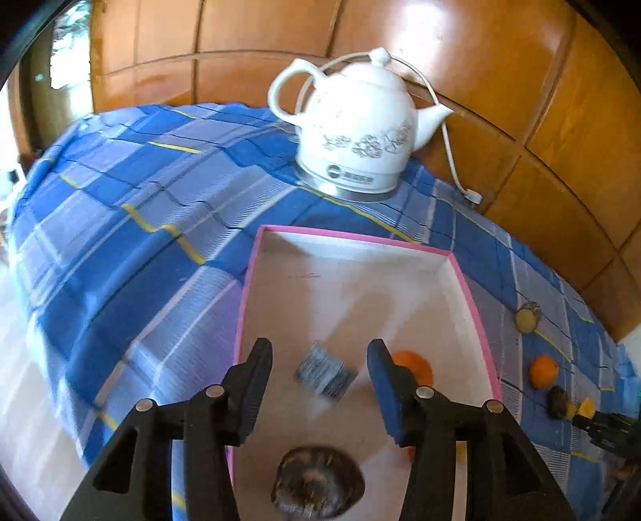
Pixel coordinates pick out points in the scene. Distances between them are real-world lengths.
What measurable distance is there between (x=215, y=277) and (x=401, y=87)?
11.39 inches

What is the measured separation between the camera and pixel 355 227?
0.866 ft

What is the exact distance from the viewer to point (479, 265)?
0.277 meters

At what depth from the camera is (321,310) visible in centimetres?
19.2

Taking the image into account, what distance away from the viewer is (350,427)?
0.141 metres

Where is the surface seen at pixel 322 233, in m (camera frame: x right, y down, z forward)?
(0.003, -0.038, 0.207)

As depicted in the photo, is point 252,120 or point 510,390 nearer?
point 510,390

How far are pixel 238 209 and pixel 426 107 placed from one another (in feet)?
1.211

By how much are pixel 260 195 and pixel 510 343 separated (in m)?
0.340

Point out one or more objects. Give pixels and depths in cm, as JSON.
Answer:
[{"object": "pink-rimmed tray", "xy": [475, 317], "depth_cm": 18.3}]

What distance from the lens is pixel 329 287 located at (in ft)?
0.678

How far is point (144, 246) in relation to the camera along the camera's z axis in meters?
0.175

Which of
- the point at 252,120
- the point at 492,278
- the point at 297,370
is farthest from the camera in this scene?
the point at 252,120

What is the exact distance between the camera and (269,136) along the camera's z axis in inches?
13.97

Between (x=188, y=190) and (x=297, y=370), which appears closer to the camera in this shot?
(x=297, y=370)

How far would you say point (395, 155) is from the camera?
255 mm

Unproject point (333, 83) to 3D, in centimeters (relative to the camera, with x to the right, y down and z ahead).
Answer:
(1.7, -22.7, 21.8)

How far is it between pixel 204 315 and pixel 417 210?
301 mm
